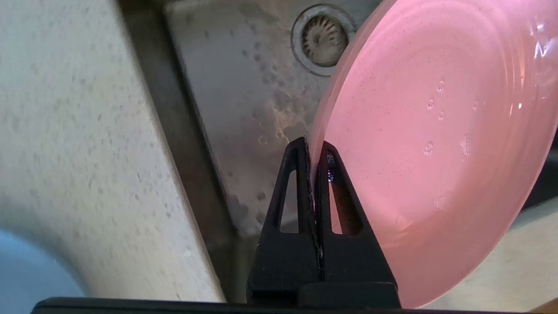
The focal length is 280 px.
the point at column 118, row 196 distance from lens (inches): 8.9
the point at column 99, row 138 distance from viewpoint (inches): 8.6
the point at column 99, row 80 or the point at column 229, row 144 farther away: point at column 229, row 144
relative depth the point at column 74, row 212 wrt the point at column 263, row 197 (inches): -10.1
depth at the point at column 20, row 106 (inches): 8.1
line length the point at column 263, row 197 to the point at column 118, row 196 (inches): 10.7
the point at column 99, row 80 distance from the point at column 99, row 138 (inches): 1.8
